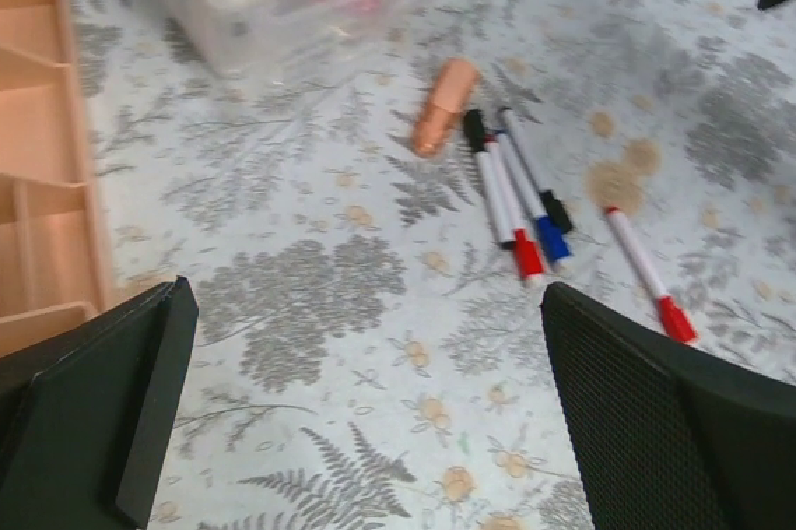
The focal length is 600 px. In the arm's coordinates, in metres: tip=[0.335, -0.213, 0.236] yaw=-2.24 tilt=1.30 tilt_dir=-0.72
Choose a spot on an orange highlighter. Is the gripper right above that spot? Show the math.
Orange highlighter: at (446, 101)
Where the gripper would land: (300, 399)
Gap right in the picture ≈ 0.093 m
Gap up in the picture ≈ 0.205 m
Picture right, in the arm's axes = (cos(yaw), sin(yaw)) = (cos(-2.24), sin(-2.24)) = (-0.620, -0.784)
Picture up, in the arm's axes = (-sin(yaw), cos(yaw)) = (0.784, -0.620)
Move = gap right × picture right + gap up × picture up = 0.093 × (-0.620, -0.784) + 0.205 × (0.784, -0.620) = (0.103, -0.200) m
Goal = tip + move = (0.335, -0.213) + (0.103, -0.200) = (0.438, -0.413) m
Distance to move = √(0.103² + (-0.200)²) = 0.225 m
Lined up (within 0.02 m)? 0.225 ≥ 0.02, so no
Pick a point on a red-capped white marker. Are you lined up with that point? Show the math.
Red-capped white marker: at (673, 312)
Where the gripper would land: (300, 399)
Gap right in the picture ≈ 0.248 m
Gap up in the picture ≈ 0.060 m
Picture right, in the arm's axes = (cos(yaw), sin(yaw)) = (cos(-2.24), sin(-2.24)) = (-0.620, -0.784)
Picture up, in the arm's axes = (-sin(yaw), cos(yaw)) = (0.784, -0.620)
Move = gap right × picture right + gap up × picture up = 0.248 × (-0.620, -0.784) + 0.060 × (0.784, -0.620) = (-0.107, -0.232) m
Goal = tip + move = (0.335, -0.213) + (-0.107, -0.232) = (0.228, -0.445) m
Distance to move = √((-0.107)² + (-0.232)²) = 0.255 m
Lined up (within 0.02 m)? 0.255 ≥ 0.02, so no
